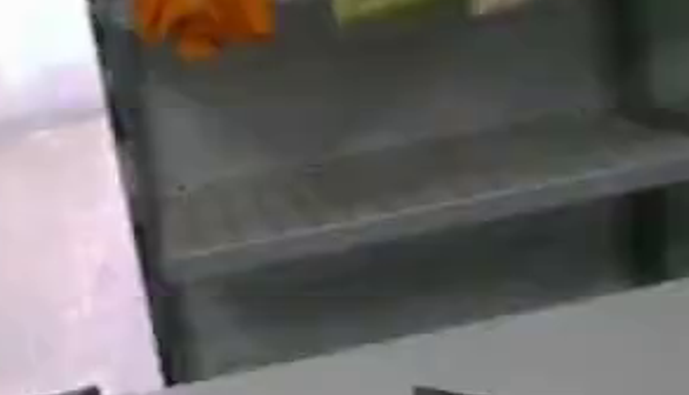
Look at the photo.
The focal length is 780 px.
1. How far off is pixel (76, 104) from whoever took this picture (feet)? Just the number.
5
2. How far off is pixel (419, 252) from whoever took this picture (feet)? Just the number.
5
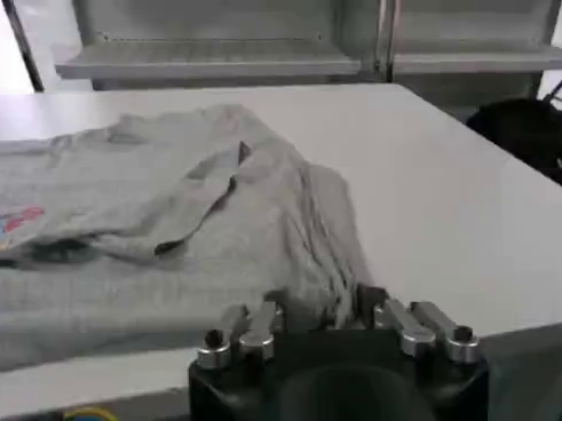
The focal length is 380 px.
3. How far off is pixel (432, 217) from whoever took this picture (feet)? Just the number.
1
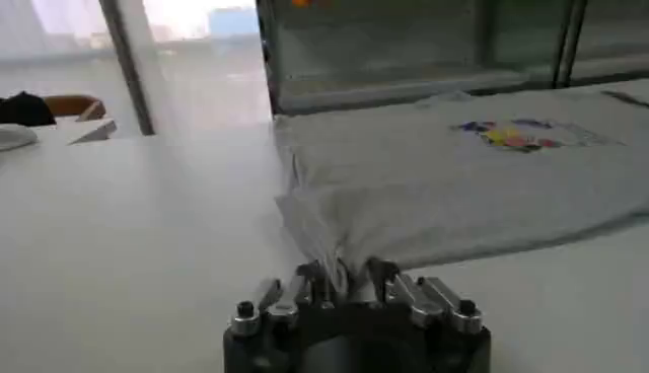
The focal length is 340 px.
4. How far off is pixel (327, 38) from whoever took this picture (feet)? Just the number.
5
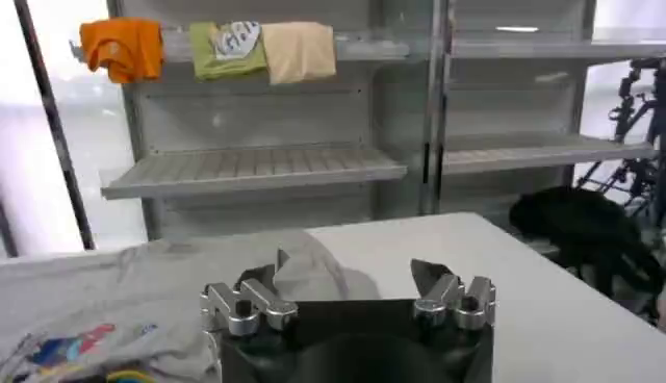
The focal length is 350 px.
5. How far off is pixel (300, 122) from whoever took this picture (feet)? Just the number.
4
